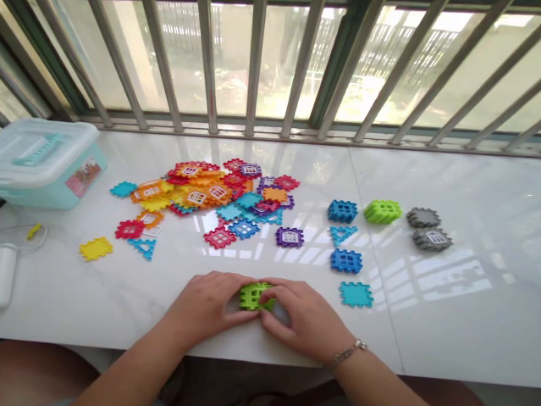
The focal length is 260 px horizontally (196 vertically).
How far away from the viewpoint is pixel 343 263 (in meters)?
0.48

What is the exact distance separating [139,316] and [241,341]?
0.17 meters

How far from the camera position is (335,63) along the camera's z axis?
646 millimetres

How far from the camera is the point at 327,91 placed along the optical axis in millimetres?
700

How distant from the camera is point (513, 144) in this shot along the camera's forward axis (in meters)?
0.80

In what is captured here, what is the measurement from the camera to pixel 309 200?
112.9cm

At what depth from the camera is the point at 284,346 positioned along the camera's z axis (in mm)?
345

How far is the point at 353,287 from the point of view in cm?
45.3

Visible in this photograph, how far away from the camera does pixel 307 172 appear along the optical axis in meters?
1.01

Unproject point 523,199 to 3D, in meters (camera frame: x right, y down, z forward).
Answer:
(0.764, -0.006, 0.906)

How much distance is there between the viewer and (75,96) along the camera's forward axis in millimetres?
716

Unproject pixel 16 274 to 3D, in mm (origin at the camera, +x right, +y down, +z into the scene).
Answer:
(-442, 162, 392)

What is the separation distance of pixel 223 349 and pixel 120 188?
46.9 cm

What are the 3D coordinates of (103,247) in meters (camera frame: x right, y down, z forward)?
(-0.314, 0.110, 0.450)
